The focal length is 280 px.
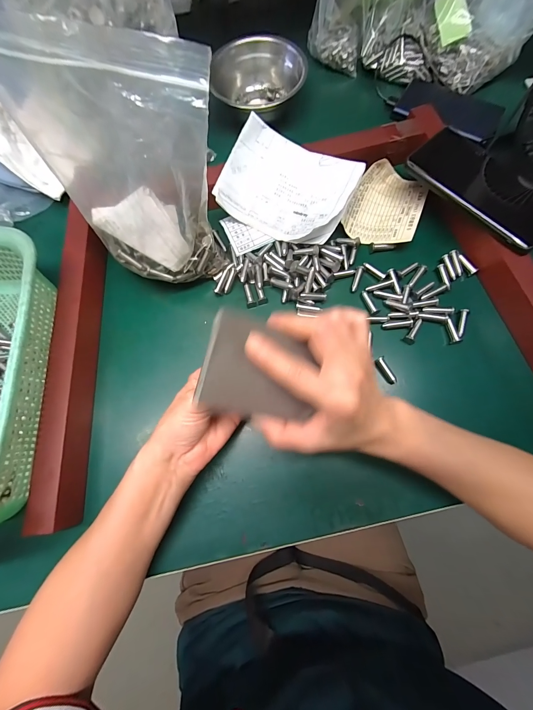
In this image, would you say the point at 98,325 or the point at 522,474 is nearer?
the point at 522,474

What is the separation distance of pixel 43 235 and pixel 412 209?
1.541 ft

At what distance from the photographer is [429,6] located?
14.65 inches

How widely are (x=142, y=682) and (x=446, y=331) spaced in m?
0.568

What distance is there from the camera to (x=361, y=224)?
13.54 inches

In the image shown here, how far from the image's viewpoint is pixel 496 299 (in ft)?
0.996

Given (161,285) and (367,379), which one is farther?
(161,285)

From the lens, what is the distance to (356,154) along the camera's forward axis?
1.130ft

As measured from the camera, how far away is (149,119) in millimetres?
176

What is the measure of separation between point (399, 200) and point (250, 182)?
18.7 centimetres

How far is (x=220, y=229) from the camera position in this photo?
0.344m

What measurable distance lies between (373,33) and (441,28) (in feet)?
0.278

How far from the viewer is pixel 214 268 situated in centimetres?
32.0

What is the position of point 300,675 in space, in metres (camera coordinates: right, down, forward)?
(0.026, 0.241, 0.209)

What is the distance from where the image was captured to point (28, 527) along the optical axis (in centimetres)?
23.0

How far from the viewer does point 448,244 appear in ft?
1.058

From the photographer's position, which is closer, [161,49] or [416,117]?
[161,49]

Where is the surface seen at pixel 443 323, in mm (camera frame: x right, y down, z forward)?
(191, -34, 301)

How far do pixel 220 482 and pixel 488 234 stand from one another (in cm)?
37.5

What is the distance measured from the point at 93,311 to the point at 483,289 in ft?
1.445

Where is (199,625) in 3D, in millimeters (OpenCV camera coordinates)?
(-90, 366, 376)

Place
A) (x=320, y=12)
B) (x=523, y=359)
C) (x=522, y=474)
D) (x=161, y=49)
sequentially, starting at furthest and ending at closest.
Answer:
(x=320, y=12) > (x=523, y=359) > (x=522, y=474) > (x=161, y=49)

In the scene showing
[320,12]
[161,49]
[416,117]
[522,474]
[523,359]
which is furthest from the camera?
[320,12]
